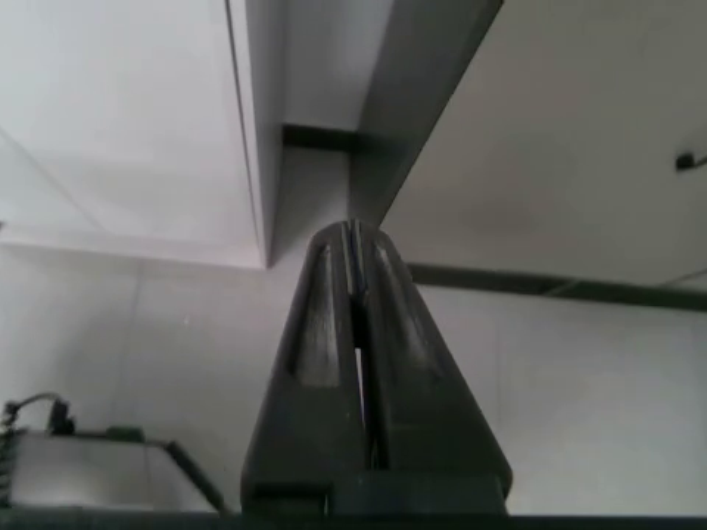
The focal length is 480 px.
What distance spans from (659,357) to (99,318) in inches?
49.29

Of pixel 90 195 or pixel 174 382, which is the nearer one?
pixel 90 195

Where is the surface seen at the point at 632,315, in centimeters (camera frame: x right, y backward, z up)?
(64.2, -116.2, -11.8)

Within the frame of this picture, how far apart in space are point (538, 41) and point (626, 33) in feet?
0.23

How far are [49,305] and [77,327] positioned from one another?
0.250ft

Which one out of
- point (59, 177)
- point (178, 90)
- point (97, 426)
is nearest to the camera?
point (178, 90)

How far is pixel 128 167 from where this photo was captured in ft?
1.85

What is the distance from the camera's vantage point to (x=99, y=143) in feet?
1.68

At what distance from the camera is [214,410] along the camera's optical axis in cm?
96.9

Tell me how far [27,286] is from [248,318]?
18.43 inches

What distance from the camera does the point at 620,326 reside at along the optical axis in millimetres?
1153

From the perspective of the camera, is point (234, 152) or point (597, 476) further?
point (597, 476)

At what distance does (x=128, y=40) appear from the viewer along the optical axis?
371 mm

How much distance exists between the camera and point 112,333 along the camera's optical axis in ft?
3.15

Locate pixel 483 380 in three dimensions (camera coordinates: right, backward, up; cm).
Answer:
(28.0, -107.5, -25.2)

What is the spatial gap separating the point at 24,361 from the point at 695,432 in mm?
1469

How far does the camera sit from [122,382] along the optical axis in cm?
94.9

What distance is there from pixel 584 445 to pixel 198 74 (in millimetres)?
1089

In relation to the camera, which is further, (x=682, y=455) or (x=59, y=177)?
(x=682, y=455)

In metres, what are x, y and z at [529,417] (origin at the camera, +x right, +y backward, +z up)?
(0.380, -1.079, -0.333)

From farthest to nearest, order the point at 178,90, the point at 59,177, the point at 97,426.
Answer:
1. the point at 97,426
2. the point at 59,177
3. the point at 178,90

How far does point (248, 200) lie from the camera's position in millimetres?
665

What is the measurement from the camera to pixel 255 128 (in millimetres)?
497
